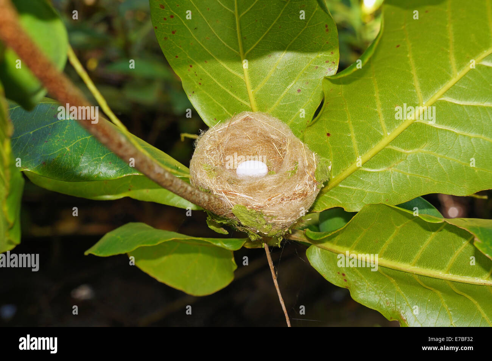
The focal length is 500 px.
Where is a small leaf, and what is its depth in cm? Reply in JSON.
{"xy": [148, 238], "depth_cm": 18.4}
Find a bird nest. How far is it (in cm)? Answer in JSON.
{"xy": [262, 189], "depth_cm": 21.4}
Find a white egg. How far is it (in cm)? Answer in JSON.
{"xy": [251, 169], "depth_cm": 24.5}
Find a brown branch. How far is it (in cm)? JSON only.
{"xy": [277, 284], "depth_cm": 18.8}
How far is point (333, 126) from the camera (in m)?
0.18
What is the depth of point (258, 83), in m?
0.18
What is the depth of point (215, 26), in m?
0.17
